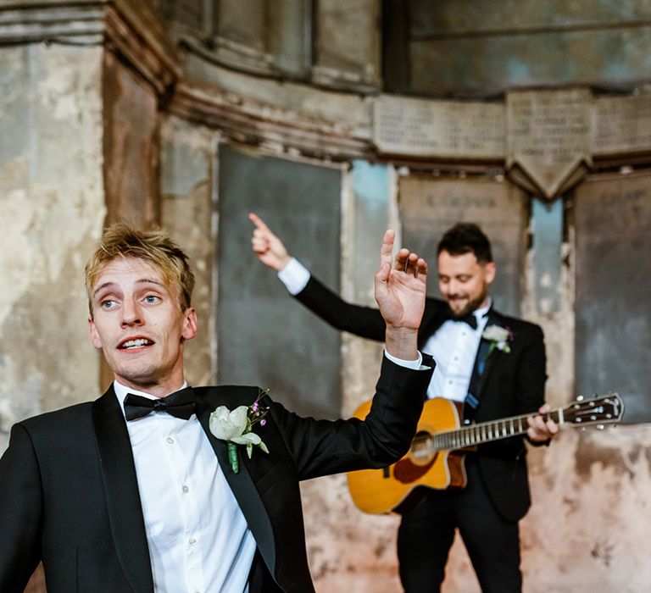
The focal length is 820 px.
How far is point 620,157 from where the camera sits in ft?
16.8

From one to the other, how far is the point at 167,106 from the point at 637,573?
3.62 metres

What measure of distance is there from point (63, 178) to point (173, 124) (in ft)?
3.64

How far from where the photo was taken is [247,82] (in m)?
4.88

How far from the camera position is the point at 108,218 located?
3424mm

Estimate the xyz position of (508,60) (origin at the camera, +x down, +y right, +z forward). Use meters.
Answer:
(-1.60, 1.24, 5.59)

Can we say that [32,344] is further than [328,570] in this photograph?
No

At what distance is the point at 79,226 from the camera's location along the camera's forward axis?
3.37 meters

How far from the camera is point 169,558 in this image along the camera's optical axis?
1.66 metres

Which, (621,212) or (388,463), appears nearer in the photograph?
(388,463)

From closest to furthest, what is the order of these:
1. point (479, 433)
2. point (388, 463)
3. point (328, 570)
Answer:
point (388, 463)
point (479, 433)
point (328, 570)

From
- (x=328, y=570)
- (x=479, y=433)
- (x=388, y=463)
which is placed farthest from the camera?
(x=328, y=570)

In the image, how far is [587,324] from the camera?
5.10 meters

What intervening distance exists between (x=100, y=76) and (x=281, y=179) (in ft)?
5.32

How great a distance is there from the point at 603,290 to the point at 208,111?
2.62m

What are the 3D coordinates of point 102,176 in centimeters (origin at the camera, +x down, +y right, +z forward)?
(-49, -92, 340)

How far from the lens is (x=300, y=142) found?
4984 mm

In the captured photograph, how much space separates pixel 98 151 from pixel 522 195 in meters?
2.90

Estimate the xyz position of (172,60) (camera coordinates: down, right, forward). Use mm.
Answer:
(-1167, -757, 4078)

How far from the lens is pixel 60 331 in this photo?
3.35 meters

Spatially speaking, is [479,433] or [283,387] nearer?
[479,433]

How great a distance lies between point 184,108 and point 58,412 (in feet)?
9.80

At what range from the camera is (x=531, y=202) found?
5281mm
